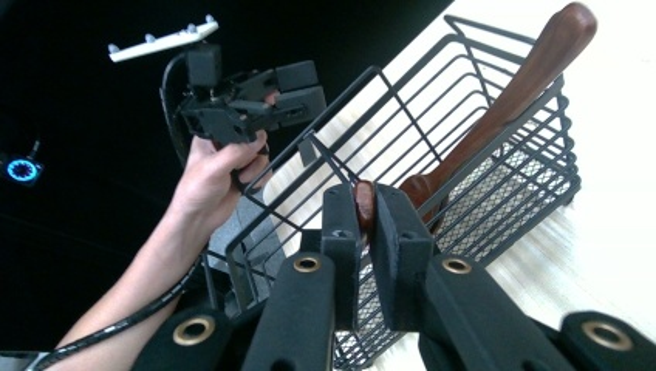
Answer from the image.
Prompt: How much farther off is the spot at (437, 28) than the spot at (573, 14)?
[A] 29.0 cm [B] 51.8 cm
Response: A

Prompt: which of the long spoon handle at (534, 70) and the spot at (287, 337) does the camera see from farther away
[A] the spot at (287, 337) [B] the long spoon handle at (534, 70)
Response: B

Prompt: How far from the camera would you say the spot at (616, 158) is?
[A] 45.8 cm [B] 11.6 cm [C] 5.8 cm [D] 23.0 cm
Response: D

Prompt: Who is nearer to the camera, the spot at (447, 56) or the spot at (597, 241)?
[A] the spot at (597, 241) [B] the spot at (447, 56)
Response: A

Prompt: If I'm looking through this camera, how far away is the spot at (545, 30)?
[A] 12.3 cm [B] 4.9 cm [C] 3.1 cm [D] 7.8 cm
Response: A

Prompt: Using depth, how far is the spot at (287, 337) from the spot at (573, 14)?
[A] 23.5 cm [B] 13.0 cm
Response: B

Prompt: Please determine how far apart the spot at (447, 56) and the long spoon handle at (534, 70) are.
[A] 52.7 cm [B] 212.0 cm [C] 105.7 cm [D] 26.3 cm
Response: D

